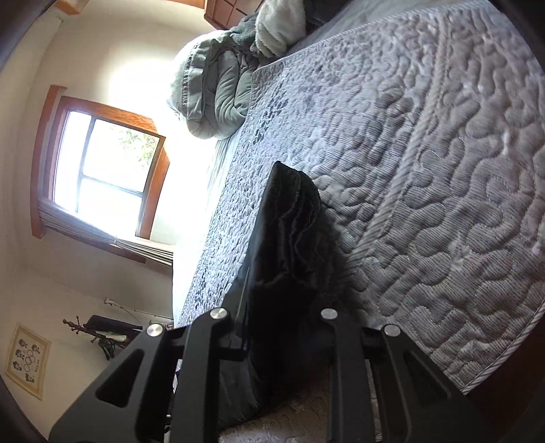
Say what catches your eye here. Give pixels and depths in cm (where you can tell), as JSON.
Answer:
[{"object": "white blanket", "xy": [279, 27]}, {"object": "bright window", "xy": [102, 170]}, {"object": "grey bundled duvet", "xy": [211, 91], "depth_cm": 81.9}]

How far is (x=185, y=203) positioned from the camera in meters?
2.164

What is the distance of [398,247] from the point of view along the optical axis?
14.4 cm

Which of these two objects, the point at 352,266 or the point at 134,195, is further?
the point at 134,195

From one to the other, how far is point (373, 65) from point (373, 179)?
16.8 cm

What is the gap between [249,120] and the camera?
25.97 inches

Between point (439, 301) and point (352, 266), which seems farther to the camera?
point (352, 266)

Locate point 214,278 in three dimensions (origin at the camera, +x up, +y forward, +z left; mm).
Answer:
(-153, 544, 162)

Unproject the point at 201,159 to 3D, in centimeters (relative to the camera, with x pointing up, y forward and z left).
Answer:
(65.3, 201.8, 74.1)

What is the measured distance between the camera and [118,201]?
1.996 metres

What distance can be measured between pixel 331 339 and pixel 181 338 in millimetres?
57

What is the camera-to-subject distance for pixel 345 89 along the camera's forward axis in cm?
23.4

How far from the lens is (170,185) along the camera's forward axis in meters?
2.039

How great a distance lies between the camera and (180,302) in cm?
110.1

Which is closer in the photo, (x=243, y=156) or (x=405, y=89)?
(x=405, y=89)

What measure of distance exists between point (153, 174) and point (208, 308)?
197.2cm

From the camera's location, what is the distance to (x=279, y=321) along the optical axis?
0.085m

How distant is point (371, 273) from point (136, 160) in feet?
8.186
